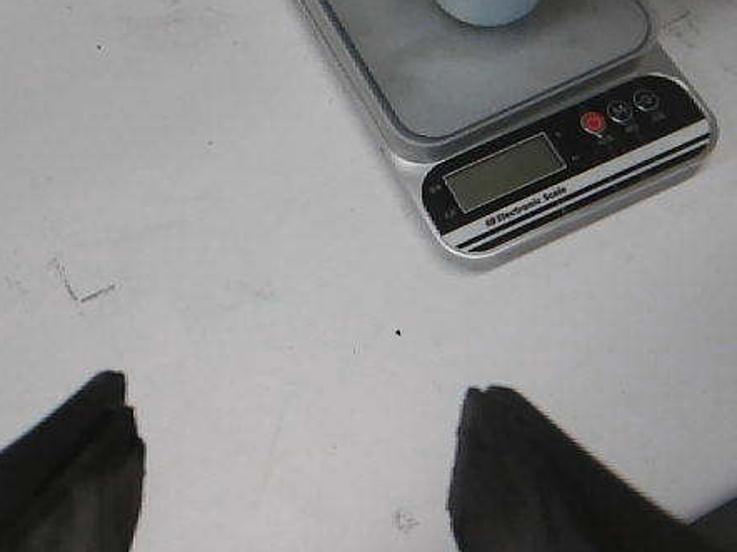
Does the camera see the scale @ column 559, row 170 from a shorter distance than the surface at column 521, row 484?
no
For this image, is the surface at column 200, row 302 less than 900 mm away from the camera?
yes
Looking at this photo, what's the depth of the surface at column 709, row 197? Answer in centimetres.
40.6 cm
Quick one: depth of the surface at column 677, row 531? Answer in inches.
3.3 in
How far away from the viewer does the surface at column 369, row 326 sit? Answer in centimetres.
37.7 cm
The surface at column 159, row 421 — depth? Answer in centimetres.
35.8 cm
